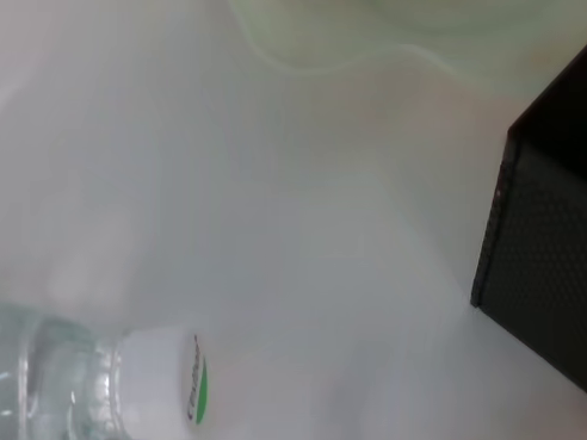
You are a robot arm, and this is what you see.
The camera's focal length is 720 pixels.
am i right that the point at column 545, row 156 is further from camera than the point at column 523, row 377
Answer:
no
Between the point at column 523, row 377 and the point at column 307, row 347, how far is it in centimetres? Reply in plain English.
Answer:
The distance is about 7 centimeters.
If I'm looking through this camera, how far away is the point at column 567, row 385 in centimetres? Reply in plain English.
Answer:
It's roughly 22 centimeters from the lens.
